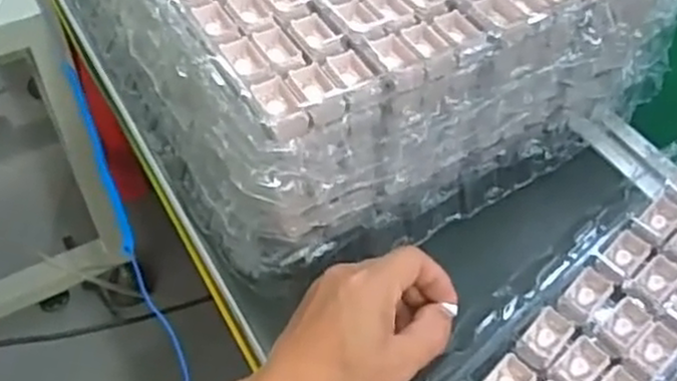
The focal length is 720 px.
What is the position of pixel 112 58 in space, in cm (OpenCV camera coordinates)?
(-19.0, -11.2, 59.1)

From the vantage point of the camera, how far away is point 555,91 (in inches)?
19.50

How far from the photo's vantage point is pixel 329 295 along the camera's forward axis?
415 millimetres

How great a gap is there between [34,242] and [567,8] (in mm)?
1195

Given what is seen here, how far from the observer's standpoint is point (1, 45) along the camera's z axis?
2.555 ft

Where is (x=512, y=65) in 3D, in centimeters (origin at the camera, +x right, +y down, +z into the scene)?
(11.0, -8.0, 45.6)

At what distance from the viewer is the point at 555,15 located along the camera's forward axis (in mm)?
457

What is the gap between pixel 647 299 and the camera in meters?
0.484

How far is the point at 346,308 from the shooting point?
1.323 feet

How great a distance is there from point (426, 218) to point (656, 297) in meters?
0.155

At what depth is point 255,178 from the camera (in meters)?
0.395

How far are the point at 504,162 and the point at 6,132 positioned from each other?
130.4cm

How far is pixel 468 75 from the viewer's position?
1.470 ft

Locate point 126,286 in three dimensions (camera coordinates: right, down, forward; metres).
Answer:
(-0.377, 0.165, 1.294)

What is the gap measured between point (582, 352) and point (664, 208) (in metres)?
0.134

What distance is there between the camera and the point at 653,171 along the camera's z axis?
545 mm
